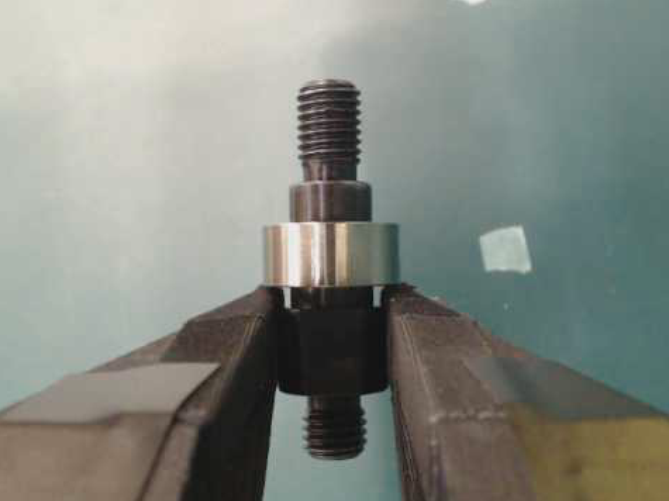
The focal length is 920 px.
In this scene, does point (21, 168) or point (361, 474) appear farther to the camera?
point (21, 168)

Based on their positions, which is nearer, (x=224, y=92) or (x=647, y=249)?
(x=647, y=249)

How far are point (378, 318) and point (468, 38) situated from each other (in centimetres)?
10.6

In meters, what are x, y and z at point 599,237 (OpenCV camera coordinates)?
(0.062, -0.003, 0.213)

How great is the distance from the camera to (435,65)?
0.769 feet

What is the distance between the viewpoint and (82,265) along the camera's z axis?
0.759ft

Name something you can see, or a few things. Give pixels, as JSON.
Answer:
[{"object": "silver metal washer ring", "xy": [330, 254]}]

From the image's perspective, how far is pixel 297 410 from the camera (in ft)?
0.690

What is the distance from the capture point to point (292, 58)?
0.247 m

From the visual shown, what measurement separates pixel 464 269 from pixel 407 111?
0.045 m

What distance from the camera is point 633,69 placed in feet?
0.722

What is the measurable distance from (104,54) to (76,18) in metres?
0.016

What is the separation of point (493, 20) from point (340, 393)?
0.397 ft

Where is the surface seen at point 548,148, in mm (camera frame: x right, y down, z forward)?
(52, -25, 221)

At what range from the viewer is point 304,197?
0.157 m

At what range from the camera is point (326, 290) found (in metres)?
0.154

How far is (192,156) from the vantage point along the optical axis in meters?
0.240
